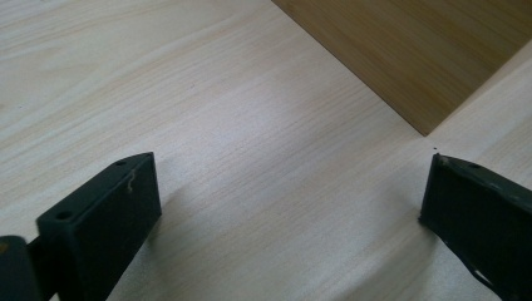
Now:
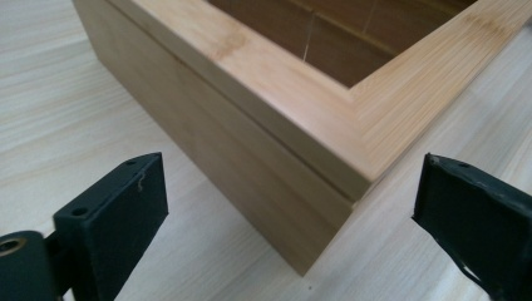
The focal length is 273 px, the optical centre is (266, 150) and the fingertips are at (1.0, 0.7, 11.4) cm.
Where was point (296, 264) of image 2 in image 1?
[419, 121]
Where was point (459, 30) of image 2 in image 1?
out of view
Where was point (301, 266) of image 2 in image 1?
[425, 123]
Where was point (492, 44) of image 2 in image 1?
out of view
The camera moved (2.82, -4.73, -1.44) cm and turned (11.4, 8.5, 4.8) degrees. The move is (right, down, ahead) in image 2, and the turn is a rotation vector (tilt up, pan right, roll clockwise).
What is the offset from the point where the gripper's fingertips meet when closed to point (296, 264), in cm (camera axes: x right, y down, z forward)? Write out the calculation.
Same point in image 1: (419, 121)
Lens distortion: small
Without the rotation = (419, 121) rotated by (-11.4, -8.5, -4.8) degrees = (368, 165)
Disparity in y = 165 - 264 = -99 px
Pixels from centre = 165 - 150 = 15 px
Depth = (focal length * move down - pixels from centre * move ahead) / disparity = (273 * (-4.73) - 15 * (-1.44)) / (-99) = (-1291.29 - (-21.6)) / (-99) = -1269.69 / (-99) = 12.8 cm
Right of the camera = (x - centre x) * depth / focal length = (296 - 266) * 12.8 / 273 = 1.4 cm
Down from the camera = (y - centre y) * depth / focal length = (264 - 150) * 12.8 / 273 = 5.3 cm
From the fingertips = (right, down, depth) - fingertips = (1.4, 5.3, 12.8) - (1.0, 0.7, 11.4) = (0.4, 4.6, 1.4) cm
If I closed now, would that point be between the fingertips? no
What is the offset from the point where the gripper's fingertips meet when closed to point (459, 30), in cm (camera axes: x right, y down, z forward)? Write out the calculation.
Same point in image 1: out of view, so can't triangulate
Estimated depth ~ 11.6 cm
Right of the camera = (x - centre x) * depth / focal length = (459 - 266) * 11.6 / 273 = 8.2 cm
Down from the camera = (y - centre y) * depth / focal length = (30 - 150) * 11.6 / 273 = -5.1 cm
From the fingertips = (right, down, depth) - fingertips = (8.2, -5.1, 11.6) - (1.0, 0.7, 11.4) = (7.2, -5.8, 0.2) cm
If I closed now, would that point be between the fingertips? no
